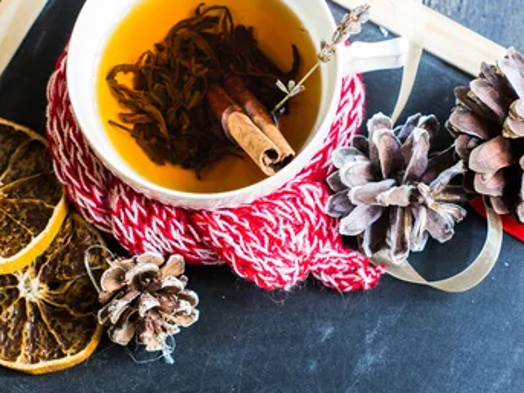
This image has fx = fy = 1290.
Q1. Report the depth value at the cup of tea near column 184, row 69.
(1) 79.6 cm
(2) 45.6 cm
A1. (2) 45.6 cm

